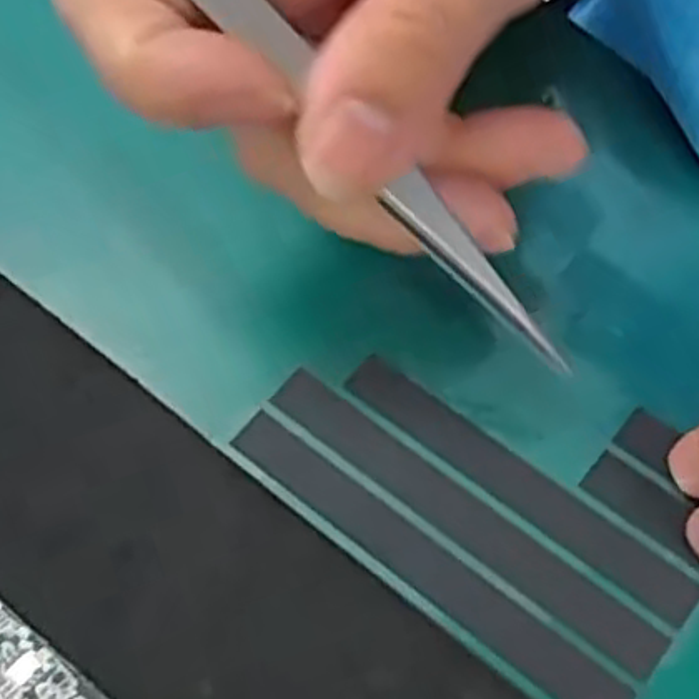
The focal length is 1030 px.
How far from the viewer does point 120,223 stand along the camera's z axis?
77.2cm

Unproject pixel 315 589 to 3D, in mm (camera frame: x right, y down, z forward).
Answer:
(-6, 44, 189)

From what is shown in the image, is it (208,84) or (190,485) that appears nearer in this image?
(208,84)

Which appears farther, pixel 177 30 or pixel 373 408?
pixel 373 408

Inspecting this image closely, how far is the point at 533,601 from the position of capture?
193 millimetres

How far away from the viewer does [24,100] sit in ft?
2.309

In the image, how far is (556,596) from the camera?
194mm

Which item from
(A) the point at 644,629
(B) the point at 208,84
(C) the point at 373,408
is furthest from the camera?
(C) the point at 373,408

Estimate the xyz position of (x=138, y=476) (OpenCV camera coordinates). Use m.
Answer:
(-0.041, 0.025, 0.200)

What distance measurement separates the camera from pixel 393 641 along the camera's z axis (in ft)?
0.597

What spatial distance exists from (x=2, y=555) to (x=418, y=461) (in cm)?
8.1

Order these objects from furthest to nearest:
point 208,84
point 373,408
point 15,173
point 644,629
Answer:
point 15,173
point 373,408
point 644,629
point 208,84

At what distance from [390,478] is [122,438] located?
0.177 ft

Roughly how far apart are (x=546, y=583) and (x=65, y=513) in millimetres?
92

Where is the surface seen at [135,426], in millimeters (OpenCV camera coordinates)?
(-43, 15, 206)

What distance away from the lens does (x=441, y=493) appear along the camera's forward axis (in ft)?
0.668

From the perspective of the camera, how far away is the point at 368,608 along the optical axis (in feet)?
0.612

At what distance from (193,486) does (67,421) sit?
0.029 meters

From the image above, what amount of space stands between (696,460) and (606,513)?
0.067ft

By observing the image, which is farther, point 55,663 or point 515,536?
point 515,536

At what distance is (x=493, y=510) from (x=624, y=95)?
0.103 meters

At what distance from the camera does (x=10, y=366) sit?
0.688 ft

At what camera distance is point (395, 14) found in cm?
16.7
